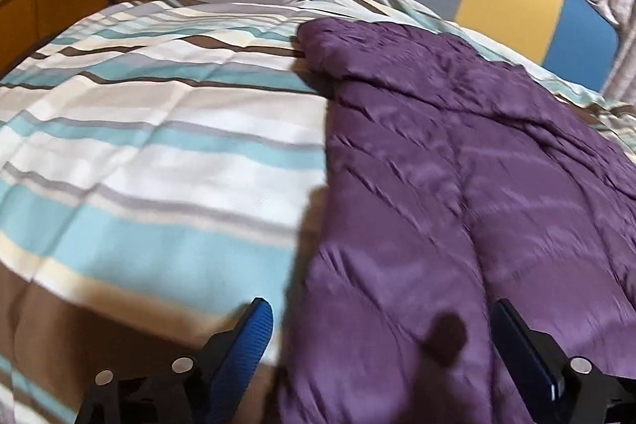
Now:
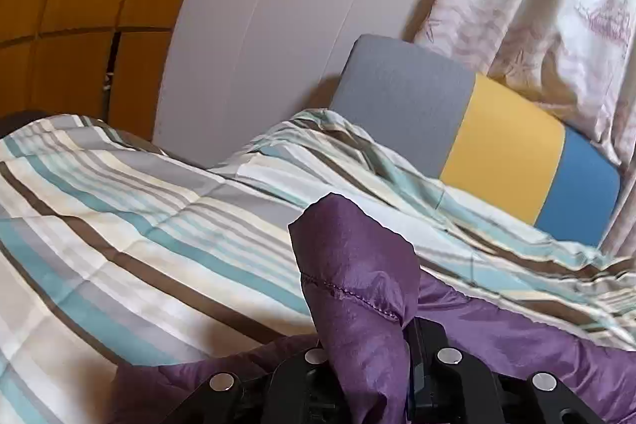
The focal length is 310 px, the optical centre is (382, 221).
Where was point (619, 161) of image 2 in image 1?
[616, 21]
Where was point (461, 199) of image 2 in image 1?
[476, 38]
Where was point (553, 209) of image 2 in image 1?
[557, 53]
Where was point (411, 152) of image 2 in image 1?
[427, 0]
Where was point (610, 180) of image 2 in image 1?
[609, 36]
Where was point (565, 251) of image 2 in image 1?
[570, 90]
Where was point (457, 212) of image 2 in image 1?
[473, 48]
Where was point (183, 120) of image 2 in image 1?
hidden
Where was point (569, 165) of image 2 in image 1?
[569, 17]
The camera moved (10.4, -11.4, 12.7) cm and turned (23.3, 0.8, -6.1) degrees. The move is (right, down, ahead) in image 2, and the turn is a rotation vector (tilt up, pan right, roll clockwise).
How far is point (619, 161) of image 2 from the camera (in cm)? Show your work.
Match in image 1: (616, 21)
Lens distortion: too large to triangulate
Depth ≈ 98.8 cm
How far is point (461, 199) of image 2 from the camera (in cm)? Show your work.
Match in image 1: (476, 38)
Lens distortion: too large to triangulate
Depth ≈ 88.5 cm
